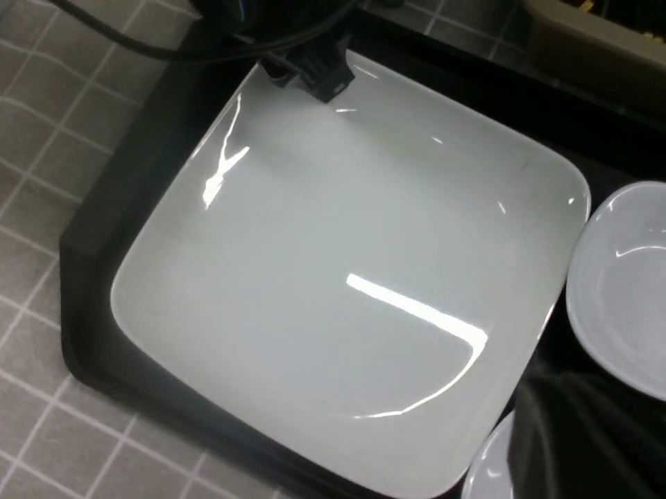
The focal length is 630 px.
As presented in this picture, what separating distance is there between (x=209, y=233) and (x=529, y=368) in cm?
21.7

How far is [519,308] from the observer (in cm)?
39.1

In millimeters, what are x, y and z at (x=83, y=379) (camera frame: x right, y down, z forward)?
(-151, 79, 380)

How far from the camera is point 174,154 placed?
0.412m

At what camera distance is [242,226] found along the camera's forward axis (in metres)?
0.407

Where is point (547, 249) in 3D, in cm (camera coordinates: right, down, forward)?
(13.6, 0.0, 40.2)

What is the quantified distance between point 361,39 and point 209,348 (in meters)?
0.238

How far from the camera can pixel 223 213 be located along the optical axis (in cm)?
41.0

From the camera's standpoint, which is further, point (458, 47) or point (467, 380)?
point (458, 47)

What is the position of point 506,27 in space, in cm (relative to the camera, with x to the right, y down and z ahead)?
(12.3, -15.8, 45.2)

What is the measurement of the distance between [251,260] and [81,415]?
14.0cm

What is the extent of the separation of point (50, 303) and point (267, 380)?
5.91 inches

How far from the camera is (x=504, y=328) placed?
387 millimetres

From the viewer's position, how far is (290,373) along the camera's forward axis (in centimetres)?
37.9

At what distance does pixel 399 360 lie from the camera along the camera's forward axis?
382mm

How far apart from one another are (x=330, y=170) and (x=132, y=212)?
0.130 m

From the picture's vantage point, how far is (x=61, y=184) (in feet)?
1.392

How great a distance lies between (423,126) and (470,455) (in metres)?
0.213

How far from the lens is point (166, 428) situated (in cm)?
37.9
